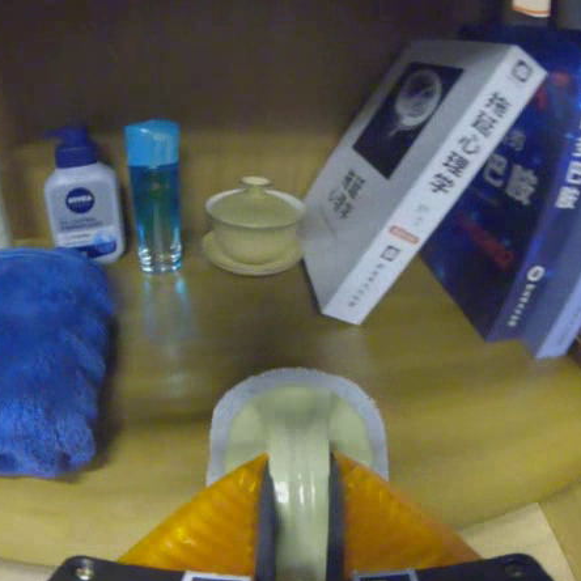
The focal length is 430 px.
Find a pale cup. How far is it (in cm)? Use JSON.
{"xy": [254, 220], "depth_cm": 31.3}
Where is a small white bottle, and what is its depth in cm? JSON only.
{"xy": [81, 204], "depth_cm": 30.6}
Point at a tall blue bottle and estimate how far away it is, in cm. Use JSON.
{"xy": [156, 195], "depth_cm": 30.3}
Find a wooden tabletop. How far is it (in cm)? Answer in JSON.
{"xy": [480, 402], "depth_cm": 25.6}
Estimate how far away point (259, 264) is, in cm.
34.3
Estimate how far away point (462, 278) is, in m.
0.340
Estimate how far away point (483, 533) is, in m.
0.278
